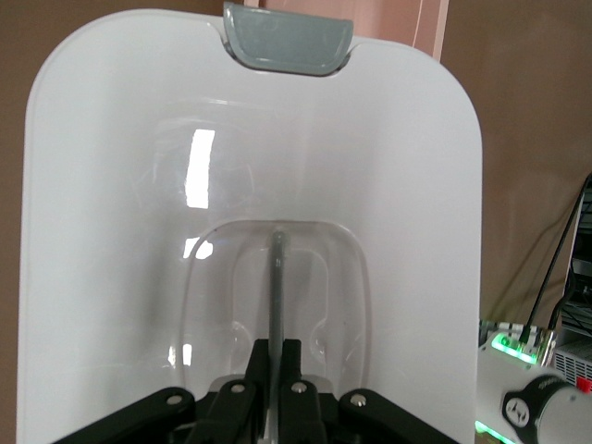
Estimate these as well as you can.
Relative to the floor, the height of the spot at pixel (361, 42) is 33.3 cm.
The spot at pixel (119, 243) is 30.4 cm above the floor.
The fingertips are 34.4 cm off the floor.
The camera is 49.7 cm above the floor.
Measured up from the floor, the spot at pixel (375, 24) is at 14.7 cm.
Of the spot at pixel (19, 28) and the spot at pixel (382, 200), the spot at pixel (382, 200) is higher.
